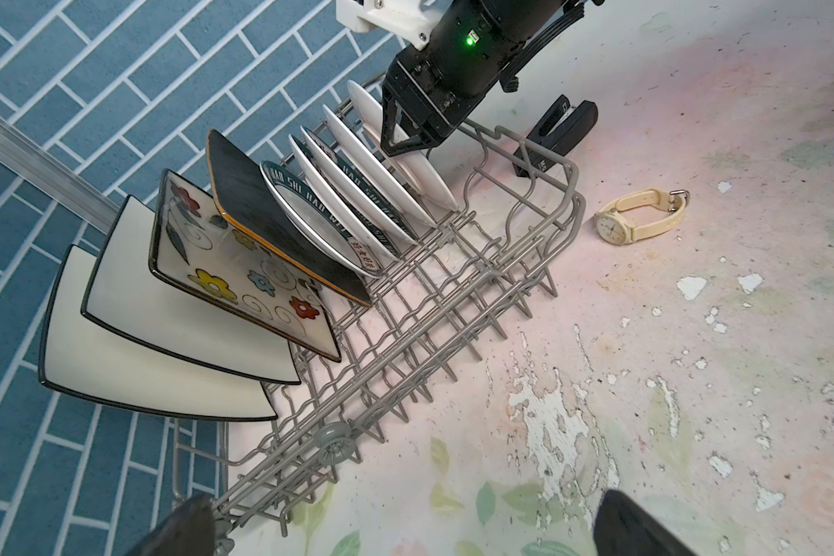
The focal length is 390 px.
Input: how should the end effector move to reach the round plate seen at (414, 166), relative to itself
(Unit: meters)
Output: right 0.01, up 0.00, forward 0.33
Input: The flowered plate seen at (206, 257): left or right of the hand?
Output: left
Input: How far laterally do the gripper fingers have to travel to be aligned with the cream wristwatch seen at (619, 231)? (Unit: meters)
Output: right 0.19
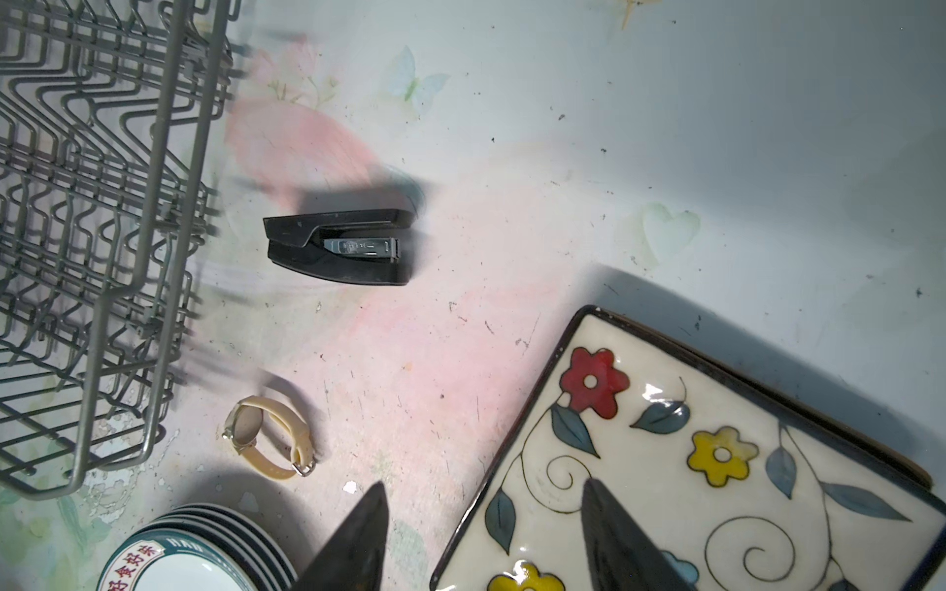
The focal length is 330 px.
Input: how should the end effector move to reach the flowered plate seen at (770, 501), relative to itself
(Unit: meters)
Output: right 0.16, down 0.08, forward 0.06
Input: The round plate seen at (162, 559): left or right of the hand?
Output: left
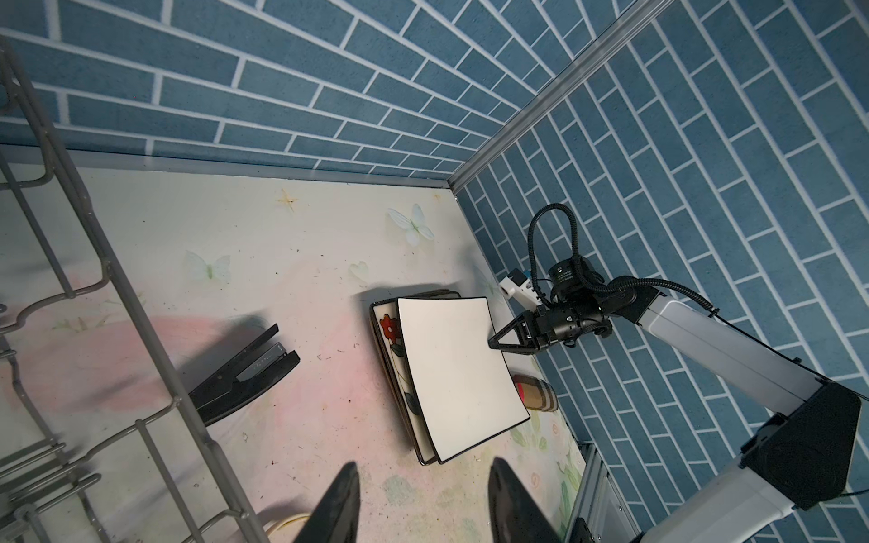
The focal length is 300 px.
Input: The black stapler seen at (245, 376): left or right of the hand?
Output: left
